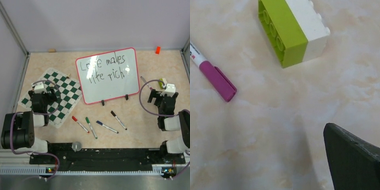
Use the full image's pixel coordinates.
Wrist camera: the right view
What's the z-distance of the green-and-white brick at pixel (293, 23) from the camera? ~0.195 m.
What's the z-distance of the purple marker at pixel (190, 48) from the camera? ~0.202 m.
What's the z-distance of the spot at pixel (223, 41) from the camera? ~0.220 m.
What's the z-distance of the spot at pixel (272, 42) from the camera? ~0.220 m.
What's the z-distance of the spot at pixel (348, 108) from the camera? ~0.204 m.
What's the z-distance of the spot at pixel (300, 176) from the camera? ~0.177 m.
